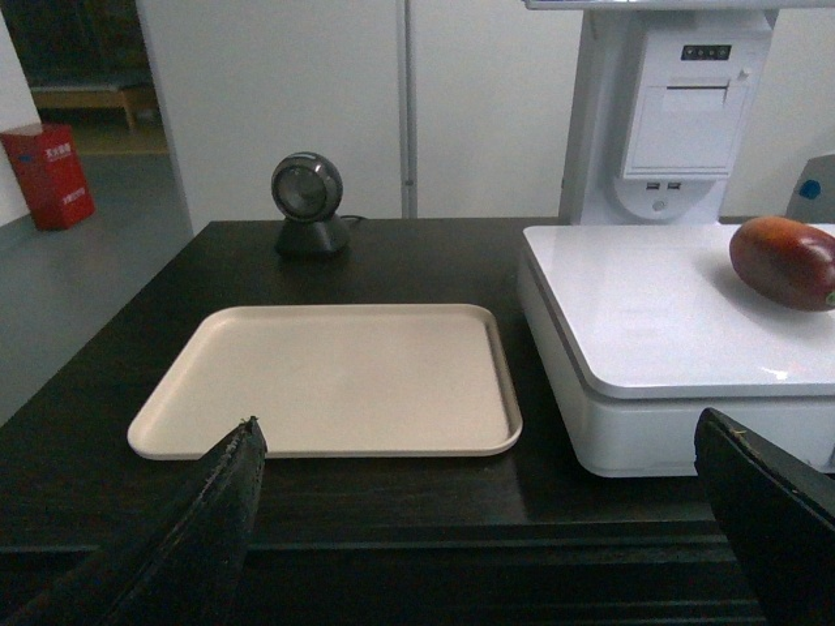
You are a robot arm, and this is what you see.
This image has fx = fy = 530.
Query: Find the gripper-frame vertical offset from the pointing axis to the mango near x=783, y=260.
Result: down by 0.082 metres
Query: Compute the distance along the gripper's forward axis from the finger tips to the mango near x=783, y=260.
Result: 0.274 metres
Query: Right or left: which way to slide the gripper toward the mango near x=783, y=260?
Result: right
